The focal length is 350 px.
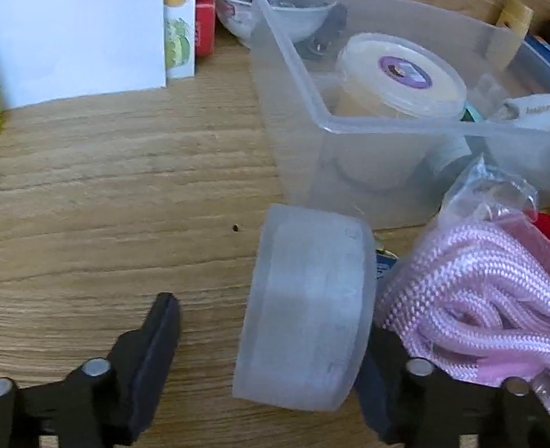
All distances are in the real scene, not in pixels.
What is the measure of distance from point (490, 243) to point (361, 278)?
54 millimetres

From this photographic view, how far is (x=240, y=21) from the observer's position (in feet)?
0.737

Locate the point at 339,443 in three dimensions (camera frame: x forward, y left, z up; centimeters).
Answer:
(11.2, -2.5, -8.4)

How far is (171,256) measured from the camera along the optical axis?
5.82 inches

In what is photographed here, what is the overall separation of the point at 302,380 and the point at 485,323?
0.232 feet

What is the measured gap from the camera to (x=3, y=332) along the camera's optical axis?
0.111 metres

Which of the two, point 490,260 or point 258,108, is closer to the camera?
point 490,260

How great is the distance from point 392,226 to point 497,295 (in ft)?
0.260

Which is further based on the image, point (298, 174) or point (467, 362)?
point (298, 174)

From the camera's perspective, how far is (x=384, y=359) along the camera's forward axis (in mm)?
82

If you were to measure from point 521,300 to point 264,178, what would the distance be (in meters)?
0.136

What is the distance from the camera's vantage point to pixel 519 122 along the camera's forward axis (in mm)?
177

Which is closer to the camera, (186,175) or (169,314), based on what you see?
(169,314)

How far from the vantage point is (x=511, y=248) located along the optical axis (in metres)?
0.099

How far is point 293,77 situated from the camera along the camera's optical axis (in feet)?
0.387

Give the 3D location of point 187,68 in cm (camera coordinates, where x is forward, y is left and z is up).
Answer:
(22.3, 6.2, 11.0)

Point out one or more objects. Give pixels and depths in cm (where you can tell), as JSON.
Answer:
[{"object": "clear plastic bin", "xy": [299, 73]}, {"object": "frosted round container", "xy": [305, 316], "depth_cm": 8.0}, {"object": "round tub", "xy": [401, 73], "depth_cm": 14.7}]

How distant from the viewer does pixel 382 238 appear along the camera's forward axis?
0.560 feet
